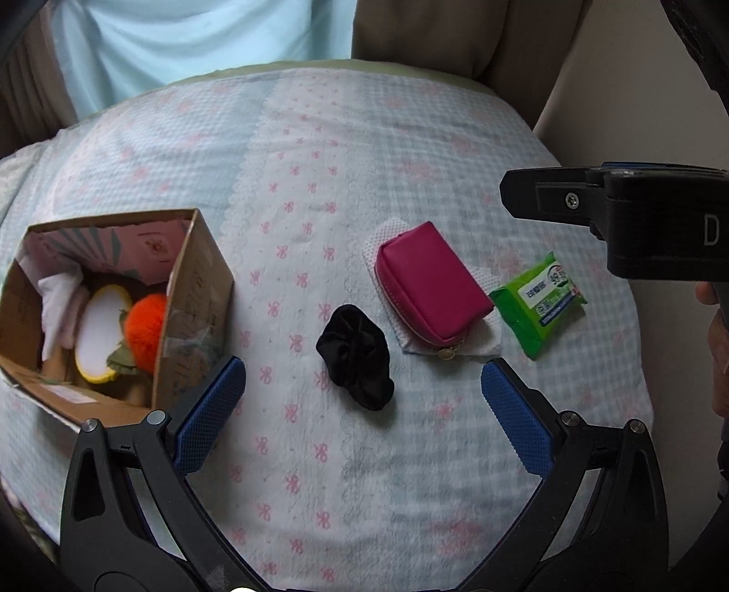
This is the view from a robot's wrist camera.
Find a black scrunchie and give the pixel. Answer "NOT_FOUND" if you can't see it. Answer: [356, 362]
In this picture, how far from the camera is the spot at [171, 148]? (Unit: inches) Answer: The spot at [171, 148] appears at a camera distance of 13.6 in.
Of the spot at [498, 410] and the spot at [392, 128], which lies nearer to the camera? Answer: When the spot at [498, 410] and the spot at [392, 128] are compared by distance to the camera, the closer is the spot at [498, 410].
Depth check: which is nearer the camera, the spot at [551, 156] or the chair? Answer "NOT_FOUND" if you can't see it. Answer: NOT_FOUND
